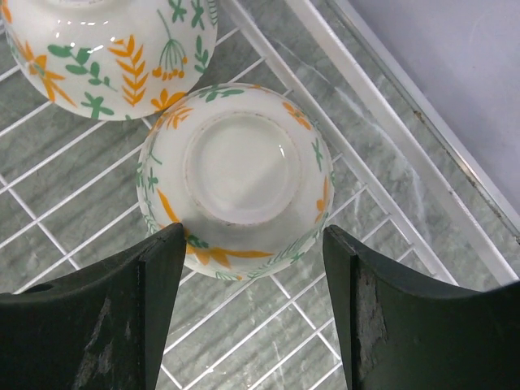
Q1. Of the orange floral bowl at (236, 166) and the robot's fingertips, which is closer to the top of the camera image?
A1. the orange floral bowl at (236, 166)

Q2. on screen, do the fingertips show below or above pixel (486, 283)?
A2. above

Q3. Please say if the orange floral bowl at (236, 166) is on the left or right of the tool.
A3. left

